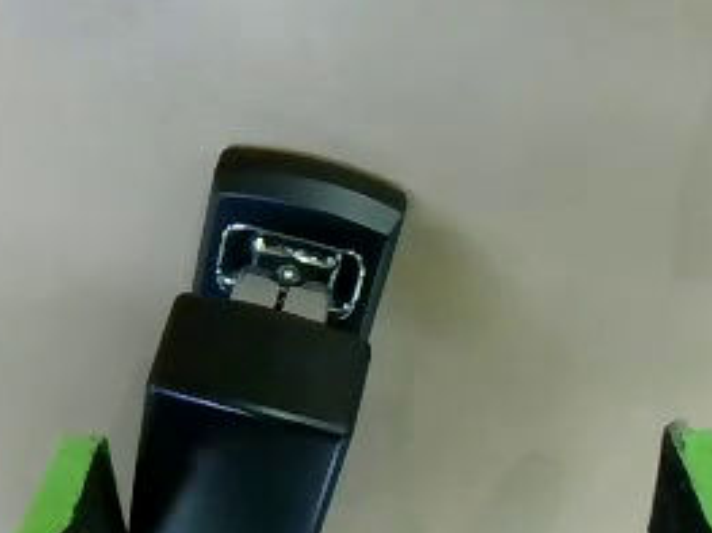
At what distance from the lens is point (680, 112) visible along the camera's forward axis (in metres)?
0.157

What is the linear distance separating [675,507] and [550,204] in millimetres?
60

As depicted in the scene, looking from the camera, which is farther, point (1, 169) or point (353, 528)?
point (353, 528)

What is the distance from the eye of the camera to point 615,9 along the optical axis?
0.492ft

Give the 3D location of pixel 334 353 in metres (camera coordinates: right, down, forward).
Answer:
(-0.003, 0.012, 0.132)

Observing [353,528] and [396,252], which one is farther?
[353,528]

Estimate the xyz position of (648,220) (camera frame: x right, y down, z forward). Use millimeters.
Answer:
(51, -7, 167)

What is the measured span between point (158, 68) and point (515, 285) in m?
0.073

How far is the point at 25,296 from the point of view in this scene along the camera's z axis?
0.607ft

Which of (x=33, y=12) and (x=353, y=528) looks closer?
(x=33, y=12)

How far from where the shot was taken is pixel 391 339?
182 millimetres

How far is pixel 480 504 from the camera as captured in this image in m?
0.199

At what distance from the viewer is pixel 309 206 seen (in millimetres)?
160

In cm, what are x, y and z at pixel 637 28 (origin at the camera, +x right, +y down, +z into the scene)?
(4.6, -3.8, 15.1)

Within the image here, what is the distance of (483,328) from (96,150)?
77mm

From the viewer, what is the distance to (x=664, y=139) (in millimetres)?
159

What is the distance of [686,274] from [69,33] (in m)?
0.117

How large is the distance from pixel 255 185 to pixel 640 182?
65mm

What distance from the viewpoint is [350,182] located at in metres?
0.162

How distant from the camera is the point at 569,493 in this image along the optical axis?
0.644ft
